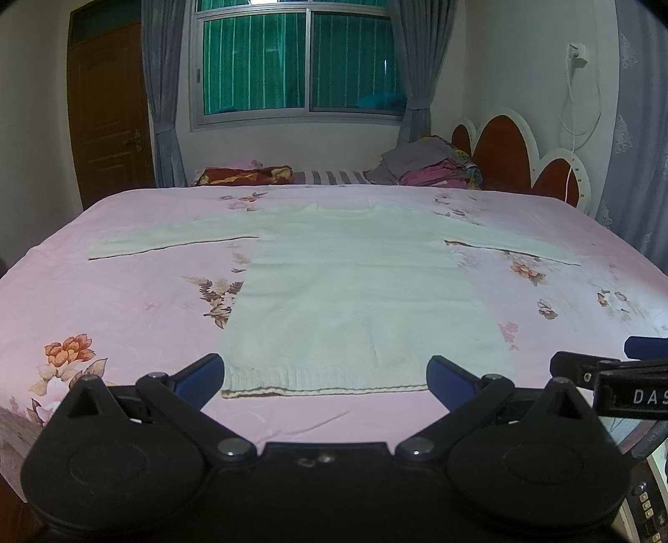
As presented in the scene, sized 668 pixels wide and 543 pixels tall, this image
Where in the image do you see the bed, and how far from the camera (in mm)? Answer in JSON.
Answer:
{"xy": [125, 292], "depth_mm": 404}

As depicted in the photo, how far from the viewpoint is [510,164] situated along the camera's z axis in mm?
1396

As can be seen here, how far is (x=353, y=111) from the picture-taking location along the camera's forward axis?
6.499 feet

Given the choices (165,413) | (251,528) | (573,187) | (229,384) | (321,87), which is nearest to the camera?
(251,528)

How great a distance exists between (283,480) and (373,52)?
2.442 meters

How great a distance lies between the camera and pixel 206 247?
533 millimetres

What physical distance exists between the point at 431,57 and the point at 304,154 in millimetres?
1197

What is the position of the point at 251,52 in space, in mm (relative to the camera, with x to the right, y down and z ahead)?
(-553, -1636, 1692)

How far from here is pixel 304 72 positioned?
1822 millimetres

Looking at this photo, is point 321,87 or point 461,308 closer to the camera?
point 461,308

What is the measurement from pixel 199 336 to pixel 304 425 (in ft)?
0.554

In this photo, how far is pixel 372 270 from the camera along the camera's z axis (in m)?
0.477

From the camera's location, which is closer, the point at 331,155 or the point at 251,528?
the point at 251,528

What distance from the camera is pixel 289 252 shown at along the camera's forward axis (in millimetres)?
521

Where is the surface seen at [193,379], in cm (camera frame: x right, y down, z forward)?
(-5.3, 3.8, 10.9)

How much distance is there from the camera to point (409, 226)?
63.9cm

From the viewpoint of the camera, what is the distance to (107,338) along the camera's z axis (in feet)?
1.035

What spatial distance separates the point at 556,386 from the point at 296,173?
7.171 ft
